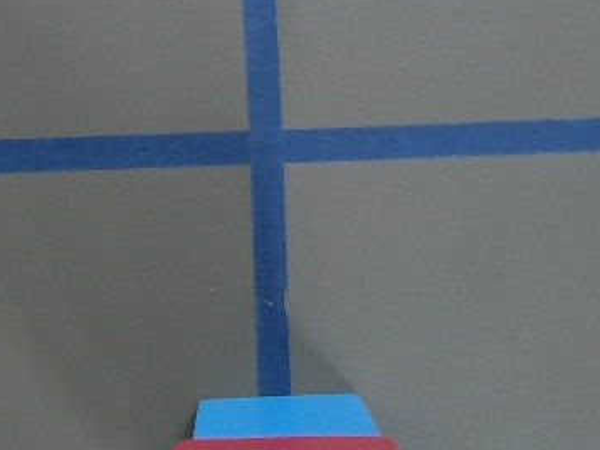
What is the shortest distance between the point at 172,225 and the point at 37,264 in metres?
0.042

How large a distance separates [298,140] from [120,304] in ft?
0.239

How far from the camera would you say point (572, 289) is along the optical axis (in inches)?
9.54

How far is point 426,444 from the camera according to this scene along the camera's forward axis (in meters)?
0.243

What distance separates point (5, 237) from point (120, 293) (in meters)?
0.038

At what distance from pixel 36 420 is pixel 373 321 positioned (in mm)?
106

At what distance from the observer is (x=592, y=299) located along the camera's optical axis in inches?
9.57

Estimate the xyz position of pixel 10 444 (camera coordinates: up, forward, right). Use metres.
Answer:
(-0.066, 0.233, -0.087)

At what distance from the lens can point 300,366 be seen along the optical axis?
0.781 ft

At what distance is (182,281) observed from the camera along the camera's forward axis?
233 mm

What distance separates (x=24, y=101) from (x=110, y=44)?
0.031 metres

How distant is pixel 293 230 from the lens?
0.235 meters

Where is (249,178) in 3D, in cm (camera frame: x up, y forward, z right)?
(1.4, 23.2, -1.5)

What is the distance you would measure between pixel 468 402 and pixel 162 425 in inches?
3.64

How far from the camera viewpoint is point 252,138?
0.760 feet

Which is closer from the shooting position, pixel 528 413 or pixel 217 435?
pixel 217 435

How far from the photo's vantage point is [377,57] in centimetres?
23.3

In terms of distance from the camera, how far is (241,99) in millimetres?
231

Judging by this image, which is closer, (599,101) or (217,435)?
(217,435)

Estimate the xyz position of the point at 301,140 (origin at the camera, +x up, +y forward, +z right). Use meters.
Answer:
(0.025, 0.233, 0.000)
